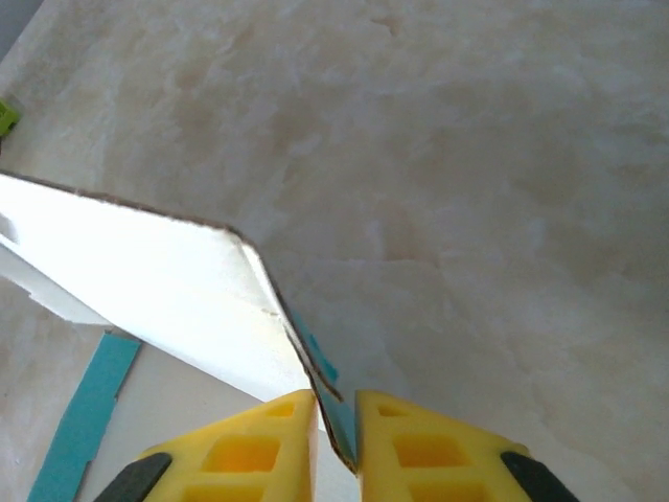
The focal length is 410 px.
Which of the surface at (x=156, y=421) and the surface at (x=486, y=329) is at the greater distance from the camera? the surface at (x=156, y=421)
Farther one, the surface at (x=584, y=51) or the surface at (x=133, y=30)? the surface at (x=133, y=30)
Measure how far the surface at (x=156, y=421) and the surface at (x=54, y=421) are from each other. 9.8 centimetres
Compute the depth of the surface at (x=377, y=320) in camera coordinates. 22.8 centimetres
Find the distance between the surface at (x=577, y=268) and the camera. 19.6 centimetres
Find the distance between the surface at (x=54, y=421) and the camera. 29.9 centimetres
